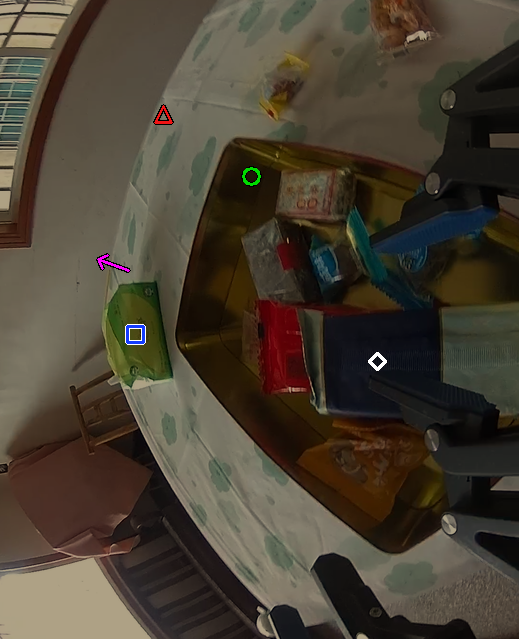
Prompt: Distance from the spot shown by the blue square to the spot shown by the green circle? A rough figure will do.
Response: 244 mm

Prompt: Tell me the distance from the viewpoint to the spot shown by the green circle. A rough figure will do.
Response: 208 mm

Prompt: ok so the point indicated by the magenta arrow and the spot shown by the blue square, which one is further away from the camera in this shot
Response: The point indicated by the magenta arrow

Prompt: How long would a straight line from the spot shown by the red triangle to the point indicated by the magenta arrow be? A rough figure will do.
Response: 978 mm

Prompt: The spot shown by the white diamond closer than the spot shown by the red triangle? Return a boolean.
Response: True

